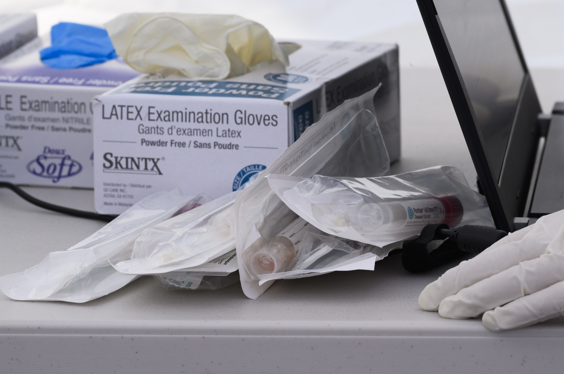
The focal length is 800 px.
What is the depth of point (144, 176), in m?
0.511
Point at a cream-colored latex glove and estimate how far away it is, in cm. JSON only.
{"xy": [195, 43], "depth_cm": 54.6}
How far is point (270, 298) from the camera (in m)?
0.414
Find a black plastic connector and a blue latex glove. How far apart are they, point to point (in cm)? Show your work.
Black plastic connector: pixel (448, 247), depth ≈ 43.6 cm
Blue latex glove: pixel (77, 46), depth ≈ 65.1 cm
Gap across the image ≈ 29.5 cm
Depth gap = 65.1 − 43.6 = 21.5 cm
Total distance = √(gap across the image² + depth gap²) = √(29.5² + 21.5²) = 36.5 cm
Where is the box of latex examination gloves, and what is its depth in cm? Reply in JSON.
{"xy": [230, 121], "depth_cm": 49.1}
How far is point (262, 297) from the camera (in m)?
0.416
